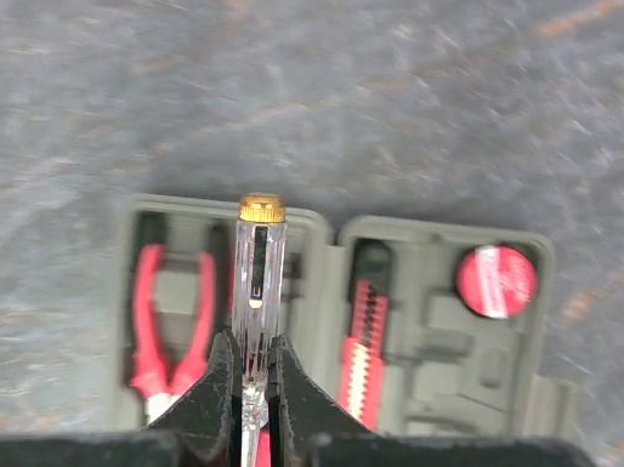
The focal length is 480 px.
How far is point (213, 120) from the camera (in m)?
0.290
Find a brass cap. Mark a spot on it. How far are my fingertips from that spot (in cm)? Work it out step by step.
Where the fingertips would meet: at (256, 346), depth ≈ 14.9 cm
Brass cap: at (261, 209), depth ≈ 12.0 cm
Ahead = object depth - fingertip depth = 12.0 - 14.9 = -2.9 cm
Right of the fingertips ≈ 0.2 cm
Down from the fingertips ≈ -3.8 cm
Straight-line distance = √(ahead² + right² + down²) = √((-2.9)² + 0.2² + (-3.8)²) = 4.8 cm
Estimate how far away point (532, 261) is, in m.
0.279
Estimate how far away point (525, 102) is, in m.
0.286
